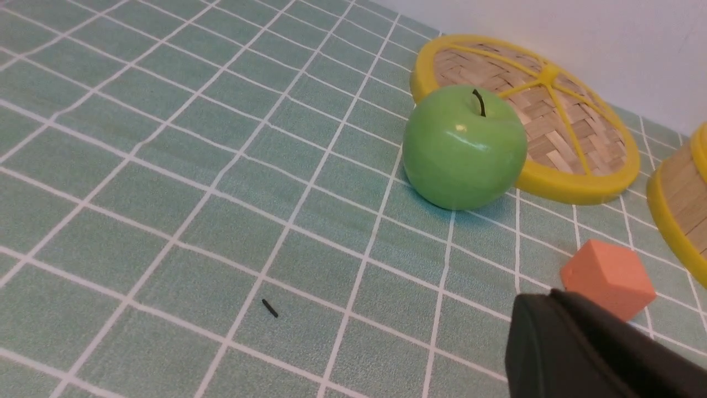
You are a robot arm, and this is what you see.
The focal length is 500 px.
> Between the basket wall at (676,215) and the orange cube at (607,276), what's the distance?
Roughly 6.3 inches
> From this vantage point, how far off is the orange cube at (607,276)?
Roughly 11.7 inches
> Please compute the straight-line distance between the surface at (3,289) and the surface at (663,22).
Roughly 23.1 inches
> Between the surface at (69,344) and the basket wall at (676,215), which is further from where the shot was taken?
The basket wall at (676,215)
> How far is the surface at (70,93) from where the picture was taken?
Roughly 11.9 inches
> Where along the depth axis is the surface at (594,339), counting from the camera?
Roughly 3.6 inches
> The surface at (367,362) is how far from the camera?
Roughly 9.6 inches
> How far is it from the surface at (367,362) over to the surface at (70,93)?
Roughly 9.3 inches
